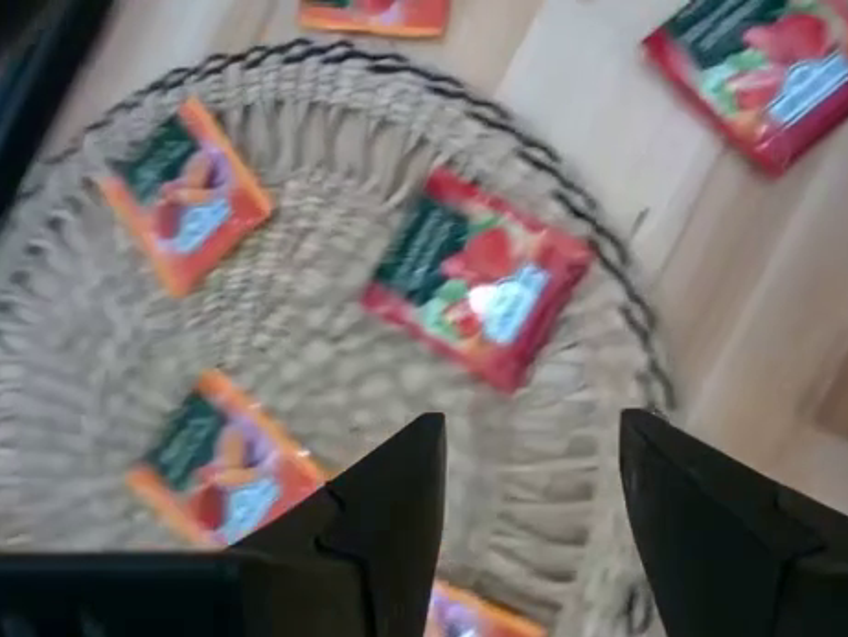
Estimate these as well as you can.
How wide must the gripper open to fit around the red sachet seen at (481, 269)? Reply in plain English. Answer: 73 millimetres wide.
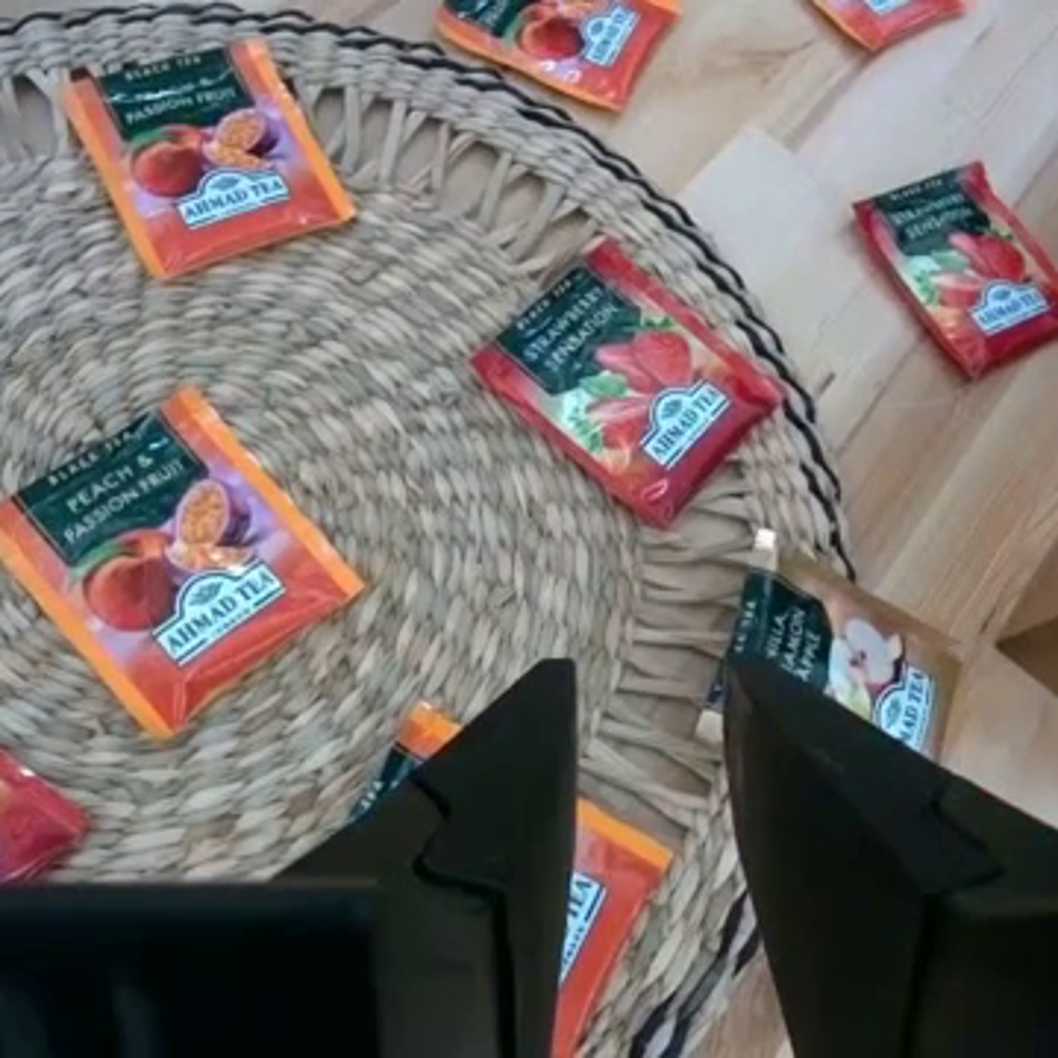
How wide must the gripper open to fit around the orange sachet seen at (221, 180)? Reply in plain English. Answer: 65 millimetres wide.
